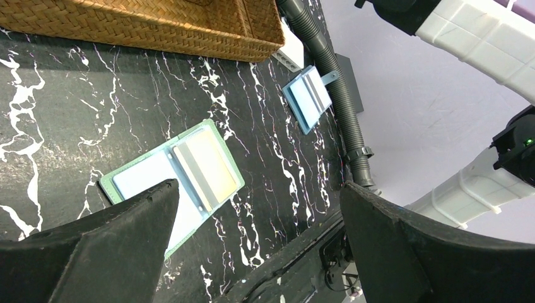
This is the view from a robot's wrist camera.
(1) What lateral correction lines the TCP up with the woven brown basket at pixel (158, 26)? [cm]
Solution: Left: 10.3 centimeters.
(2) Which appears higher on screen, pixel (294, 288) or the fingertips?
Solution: The fingertips.
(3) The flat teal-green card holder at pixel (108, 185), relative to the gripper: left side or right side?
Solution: Left.
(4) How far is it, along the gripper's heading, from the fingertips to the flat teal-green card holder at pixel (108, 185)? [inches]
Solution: 2.3 inches.
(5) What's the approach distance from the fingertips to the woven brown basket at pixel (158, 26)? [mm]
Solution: 192 millimeters.
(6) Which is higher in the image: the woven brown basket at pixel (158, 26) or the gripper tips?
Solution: The woven brown basket at pixel (158, 26).
